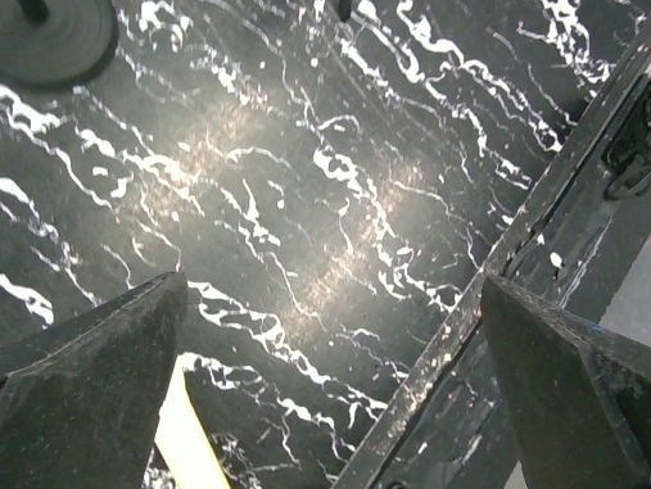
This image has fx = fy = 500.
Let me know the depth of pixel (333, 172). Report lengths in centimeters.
~46.4 cm

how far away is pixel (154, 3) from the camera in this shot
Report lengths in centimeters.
~42.3 cm

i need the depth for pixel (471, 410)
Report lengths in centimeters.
~50.1 cm

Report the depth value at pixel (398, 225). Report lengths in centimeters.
~48.1 cm

